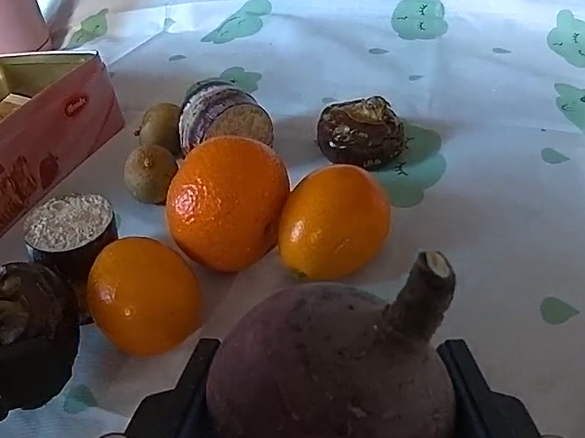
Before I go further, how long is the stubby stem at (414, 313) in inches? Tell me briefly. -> That's around 0.6 in.
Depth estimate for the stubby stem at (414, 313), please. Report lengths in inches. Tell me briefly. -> It's about 3.3 in away.
